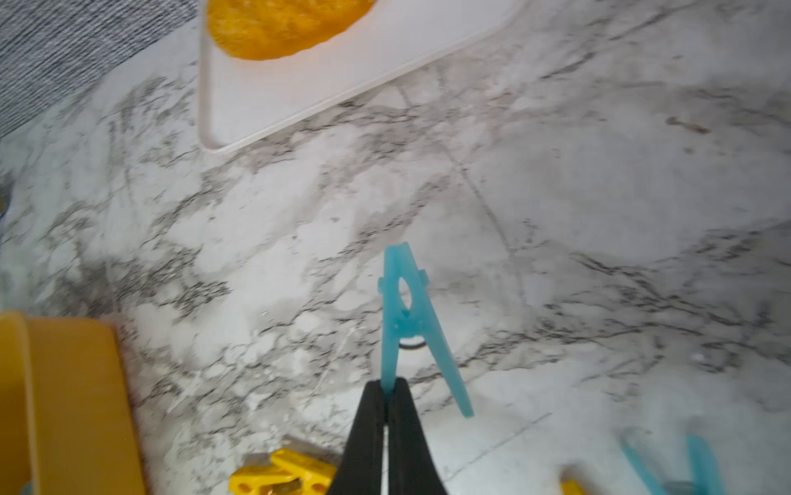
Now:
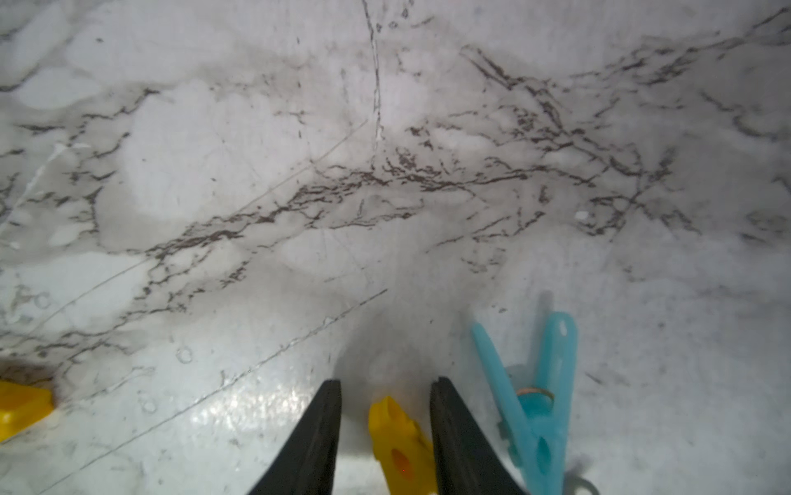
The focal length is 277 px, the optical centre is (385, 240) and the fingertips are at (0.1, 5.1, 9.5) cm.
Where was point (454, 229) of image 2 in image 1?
[592, 369]
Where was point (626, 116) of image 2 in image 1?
[712, 283]
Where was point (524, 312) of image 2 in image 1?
[668, 435]
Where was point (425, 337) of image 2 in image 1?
[587, 451]
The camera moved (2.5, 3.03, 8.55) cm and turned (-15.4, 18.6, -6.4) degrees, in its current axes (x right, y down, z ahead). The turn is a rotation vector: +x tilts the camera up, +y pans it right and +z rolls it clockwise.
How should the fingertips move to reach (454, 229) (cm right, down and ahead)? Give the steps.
Match in image 1: (592, 369)
Lens distortion: small, but non-square pixels can throw off triangulation
Estimated depth ≈ 9.4 cm
Right of the camera = (x − centre x) × depth ÷ focal length = (454 − 385) × 9.4 ÷ 277 = 2.3 cm
Down from the camera = (y − centre y) × depth ÷ focal length = (229 − 240) × 9.4 ÷ 277 = -0.4 cm
Offset = (right, down, depth) − fingertips = (2.3, -0.4, 9.4) − (0.1, 5.1, 9.5) = (2.2, -5.5, -0.1) cm
Would the fingertips close on that exact spot? no
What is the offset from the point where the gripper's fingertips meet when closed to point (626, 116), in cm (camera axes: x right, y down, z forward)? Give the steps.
Match in image 1: (712, 283)
Lens distortion: small, but non-square pixels can throw off triangulation
Estimated depth ≈ 9.2 cm
Right of the camera ≈ 8.0 cm
Down from the camera ≈ -3.8 cm
Offset = (right, down, depth) − fingertips = (8.0, -3.8, 9.2) − (0.1, 5.1, 9.5) = (7.9, -8.9, -0.3) cm
Would the fingertips close on that exact spot? no
